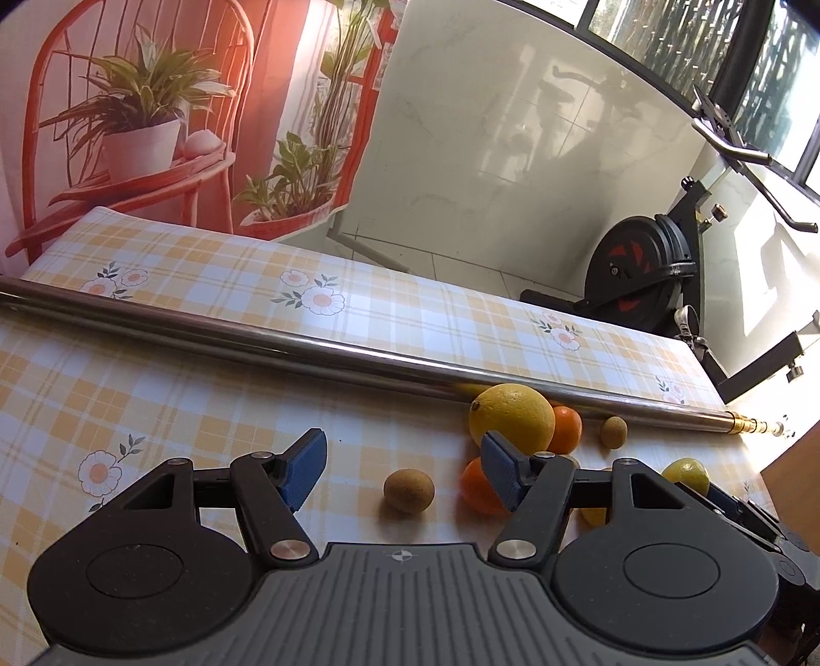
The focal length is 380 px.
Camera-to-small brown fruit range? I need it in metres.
0.205 m

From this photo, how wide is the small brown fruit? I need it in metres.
0.030 m

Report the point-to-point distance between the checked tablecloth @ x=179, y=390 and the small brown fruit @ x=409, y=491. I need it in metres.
0.162 m

